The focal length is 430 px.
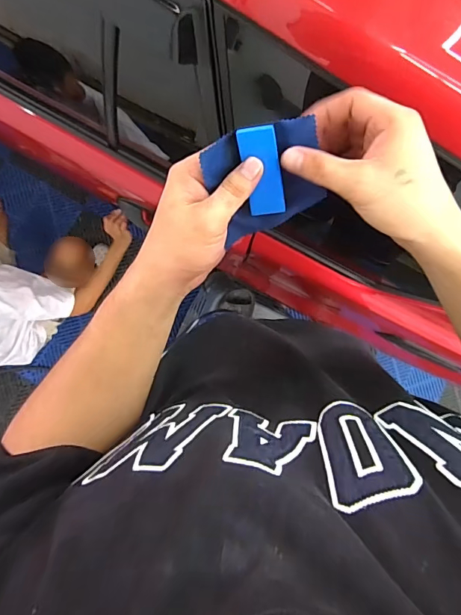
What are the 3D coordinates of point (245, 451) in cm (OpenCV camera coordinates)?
(1.0, 8.1, 26.2)

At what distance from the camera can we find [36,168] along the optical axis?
2.03 meters

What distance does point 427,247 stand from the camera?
0.964 feet

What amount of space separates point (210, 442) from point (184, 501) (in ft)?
0.17

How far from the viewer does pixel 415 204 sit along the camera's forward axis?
0.897 ft

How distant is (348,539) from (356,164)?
0.22m

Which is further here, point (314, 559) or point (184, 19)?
point (184, 19)

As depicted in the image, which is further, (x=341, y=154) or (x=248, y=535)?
(x=341, y=154)

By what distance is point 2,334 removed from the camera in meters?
1.54

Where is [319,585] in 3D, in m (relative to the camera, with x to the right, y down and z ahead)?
(0.037, 0.109, 0.186)

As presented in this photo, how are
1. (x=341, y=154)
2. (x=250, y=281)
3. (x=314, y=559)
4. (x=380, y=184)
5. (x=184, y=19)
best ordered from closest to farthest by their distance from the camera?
(x=314, y=559), (x=380, y=184), (x=341, y=154), (x=184, y=19), (x=250, y=281)

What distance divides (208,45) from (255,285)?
96.7 centimetres

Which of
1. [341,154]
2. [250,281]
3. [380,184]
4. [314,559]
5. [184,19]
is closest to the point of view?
[314,559]

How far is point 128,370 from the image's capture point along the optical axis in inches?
14.35

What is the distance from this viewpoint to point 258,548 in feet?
0.69

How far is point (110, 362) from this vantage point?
0.36 meters

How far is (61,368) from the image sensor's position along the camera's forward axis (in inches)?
14.51

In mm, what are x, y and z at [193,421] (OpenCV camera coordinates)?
(-24, 78, 321)

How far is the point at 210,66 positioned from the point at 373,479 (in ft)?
1.60

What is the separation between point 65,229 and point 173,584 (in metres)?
2.11

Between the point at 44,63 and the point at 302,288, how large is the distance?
1.00 meters

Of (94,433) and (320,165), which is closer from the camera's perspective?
(320,165)

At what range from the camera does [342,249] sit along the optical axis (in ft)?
3.75
